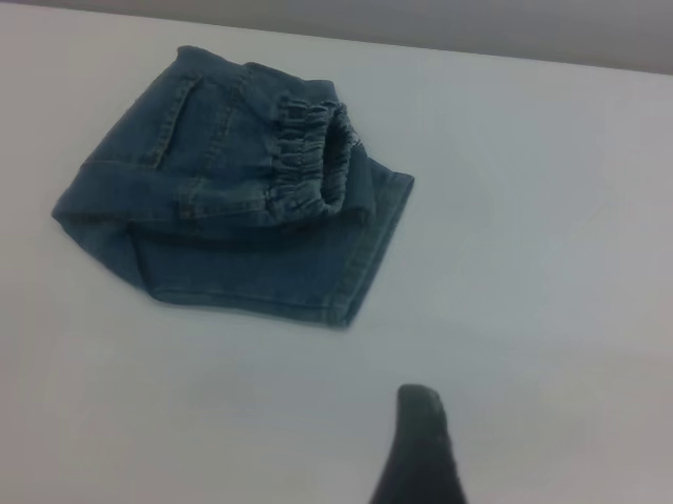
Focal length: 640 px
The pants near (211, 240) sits 54.5 centimeters from the camera.
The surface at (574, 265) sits 55.7 centimeters from the camera.
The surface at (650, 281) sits 54.4 centimeters from the camera.
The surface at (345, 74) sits 73.1 centimeters from the camera.
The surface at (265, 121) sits 57.0 centimeters from the camera.
